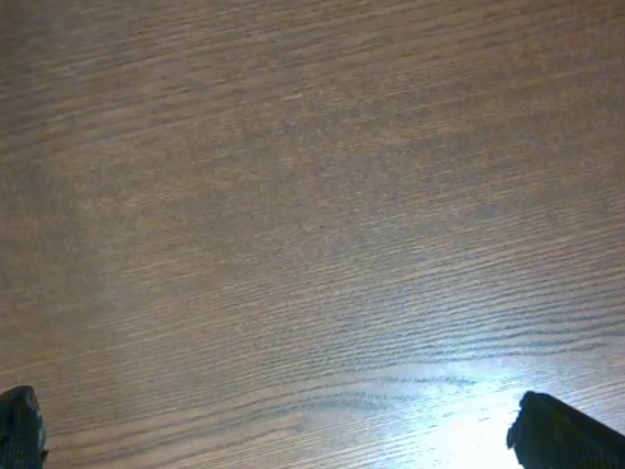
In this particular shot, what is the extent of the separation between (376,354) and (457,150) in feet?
0.38

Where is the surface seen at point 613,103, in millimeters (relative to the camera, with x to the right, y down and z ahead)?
(157, -69, 266)

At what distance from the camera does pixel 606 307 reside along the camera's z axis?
274 millimetres

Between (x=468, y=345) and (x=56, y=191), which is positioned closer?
(x=56, y=191)

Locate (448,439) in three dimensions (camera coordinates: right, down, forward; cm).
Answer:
(7.4, 11.1, 27.1)

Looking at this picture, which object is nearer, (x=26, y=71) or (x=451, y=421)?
(x=26, y=71)

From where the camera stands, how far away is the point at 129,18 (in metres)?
0.24

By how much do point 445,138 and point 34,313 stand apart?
0.23m

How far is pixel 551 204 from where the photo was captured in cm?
26.7

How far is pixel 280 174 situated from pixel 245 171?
18 millimetres

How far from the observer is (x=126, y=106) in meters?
0.24

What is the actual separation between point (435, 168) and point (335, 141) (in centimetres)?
5.4

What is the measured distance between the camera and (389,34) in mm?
252

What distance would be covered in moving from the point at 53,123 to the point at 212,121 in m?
0.08

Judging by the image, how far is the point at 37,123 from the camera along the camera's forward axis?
0.782ft

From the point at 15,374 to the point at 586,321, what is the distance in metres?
0.30

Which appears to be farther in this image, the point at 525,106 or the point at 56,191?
the point at 525,106

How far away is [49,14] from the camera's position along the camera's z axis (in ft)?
0.77

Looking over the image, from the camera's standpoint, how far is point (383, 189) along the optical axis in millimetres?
258

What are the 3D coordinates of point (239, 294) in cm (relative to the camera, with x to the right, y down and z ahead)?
(-3.8, 3.1, 25.5)

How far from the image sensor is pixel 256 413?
0.26 metres
